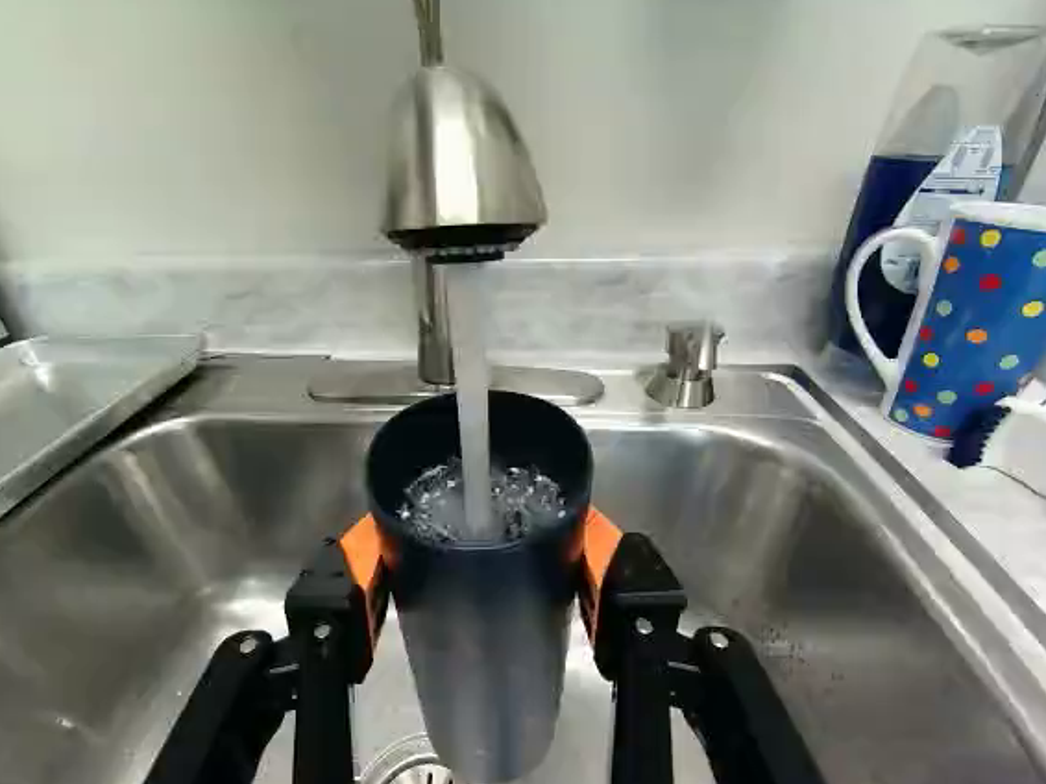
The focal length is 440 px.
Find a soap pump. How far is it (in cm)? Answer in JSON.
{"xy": [686, 365], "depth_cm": 33.9}
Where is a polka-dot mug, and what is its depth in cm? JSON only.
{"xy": [984, 322], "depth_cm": 26.0}
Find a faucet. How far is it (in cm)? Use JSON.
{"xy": [457, 161], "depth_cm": 12.2}
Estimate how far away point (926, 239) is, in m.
0.27
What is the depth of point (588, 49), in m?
0.33
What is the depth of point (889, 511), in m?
0.26
